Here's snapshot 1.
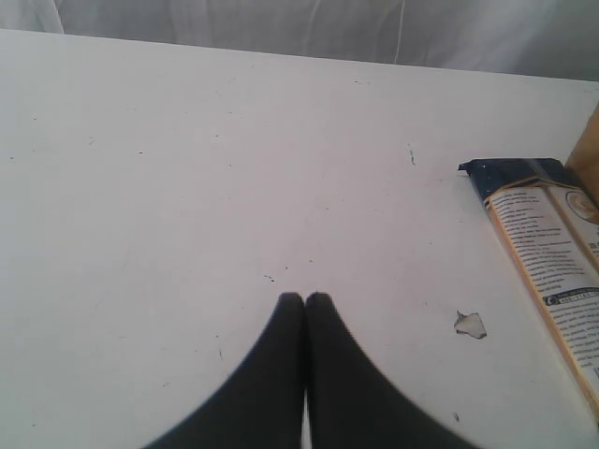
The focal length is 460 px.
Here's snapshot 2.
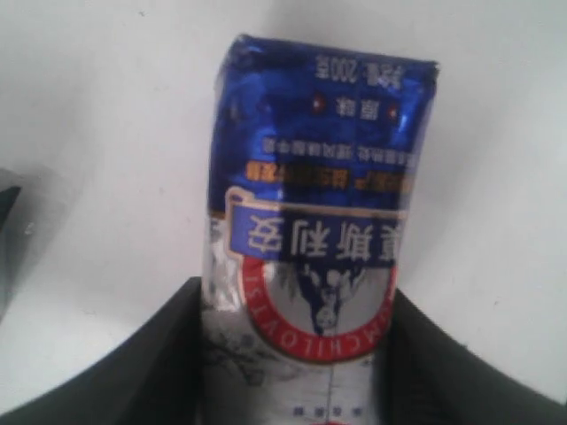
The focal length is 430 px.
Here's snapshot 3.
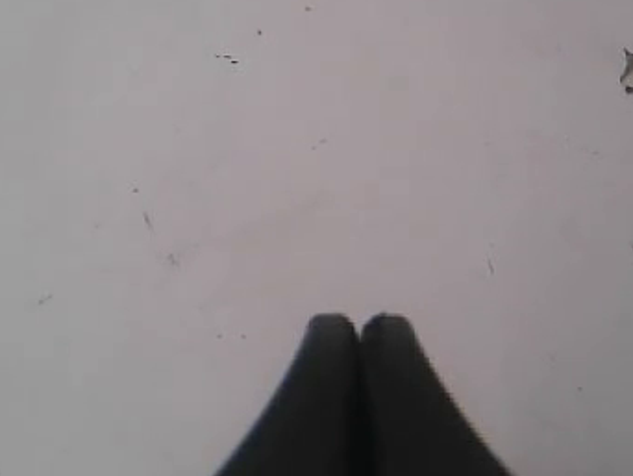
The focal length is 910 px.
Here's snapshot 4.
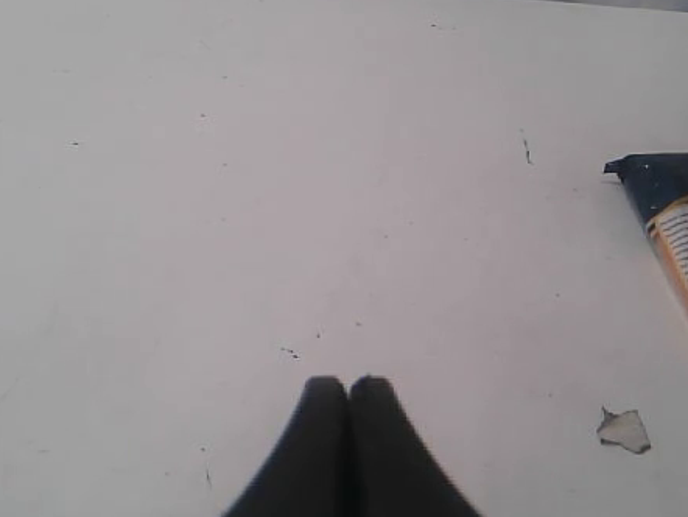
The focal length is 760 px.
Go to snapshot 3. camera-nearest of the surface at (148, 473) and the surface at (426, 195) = surface at (148, 473)
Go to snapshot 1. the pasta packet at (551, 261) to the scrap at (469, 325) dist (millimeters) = 84
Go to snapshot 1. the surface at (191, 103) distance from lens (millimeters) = 550
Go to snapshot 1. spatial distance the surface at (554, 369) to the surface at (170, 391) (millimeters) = 231
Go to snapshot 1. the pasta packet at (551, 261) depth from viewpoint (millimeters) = 337
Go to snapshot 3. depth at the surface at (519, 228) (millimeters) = 257
